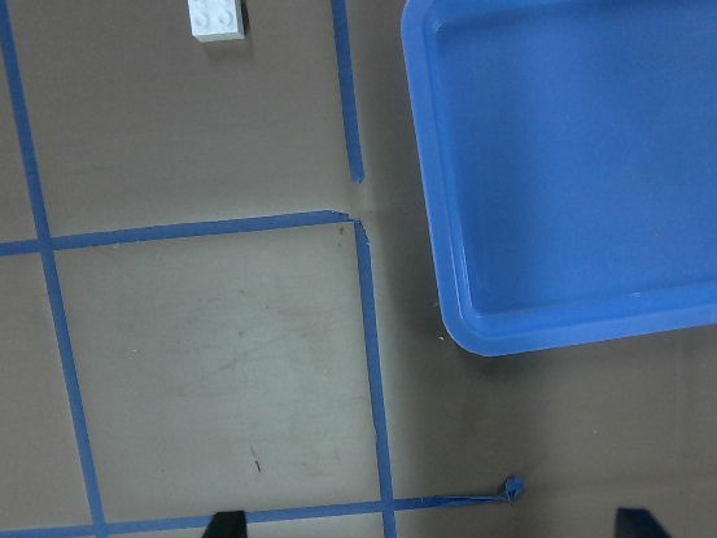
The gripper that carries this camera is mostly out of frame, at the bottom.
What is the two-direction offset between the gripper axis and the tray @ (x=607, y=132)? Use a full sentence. Before approaching the tray, the arm must first move 5.8in right and 5.8in up.
